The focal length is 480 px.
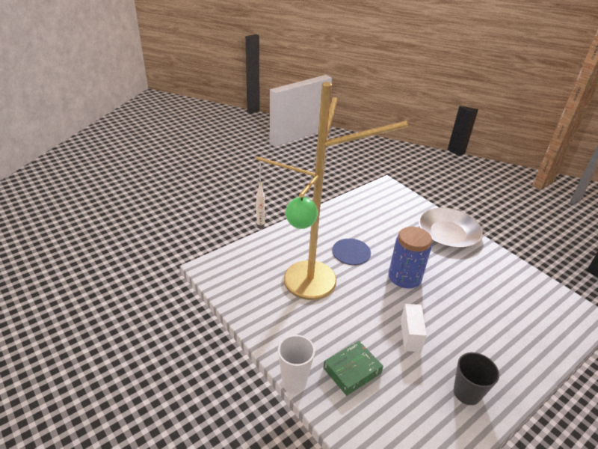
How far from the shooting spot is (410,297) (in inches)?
44.90

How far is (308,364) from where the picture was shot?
867 mm

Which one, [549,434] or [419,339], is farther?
[549,434]

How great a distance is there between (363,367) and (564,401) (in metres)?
1.374

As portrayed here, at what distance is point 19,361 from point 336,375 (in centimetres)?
156.1

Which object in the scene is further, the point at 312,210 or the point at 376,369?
the point at 376,369

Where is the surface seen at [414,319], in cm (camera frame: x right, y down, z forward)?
(24.6, 20.1, 101.5)

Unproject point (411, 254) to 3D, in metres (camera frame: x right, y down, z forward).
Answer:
(0.257, 0.067, 1.088)

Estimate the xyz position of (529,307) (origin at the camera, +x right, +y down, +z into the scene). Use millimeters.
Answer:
(547, 198, 1132)

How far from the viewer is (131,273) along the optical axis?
2320mm

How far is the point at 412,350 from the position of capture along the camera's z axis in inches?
39.96

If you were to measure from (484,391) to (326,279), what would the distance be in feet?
1.400

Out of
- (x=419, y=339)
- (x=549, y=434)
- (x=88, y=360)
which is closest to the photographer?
(x=419, y=339)

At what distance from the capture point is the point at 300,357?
933 millimetres

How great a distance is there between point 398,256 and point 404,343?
0.665ft

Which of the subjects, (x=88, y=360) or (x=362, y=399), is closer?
(x=362, y=399)

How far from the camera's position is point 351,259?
1.230 meters

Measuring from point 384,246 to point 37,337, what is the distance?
1566 millimetres

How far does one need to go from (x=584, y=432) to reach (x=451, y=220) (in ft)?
3.573

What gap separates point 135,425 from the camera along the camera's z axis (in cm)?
172.5

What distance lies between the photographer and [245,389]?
6.098 feet

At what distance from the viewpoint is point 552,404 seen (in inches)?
73.58

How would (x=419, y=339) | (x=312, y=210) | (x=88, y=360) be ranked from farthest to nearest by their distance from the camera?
(x=88, y=360)
(x=419, y=339)
(x=312, y=210)
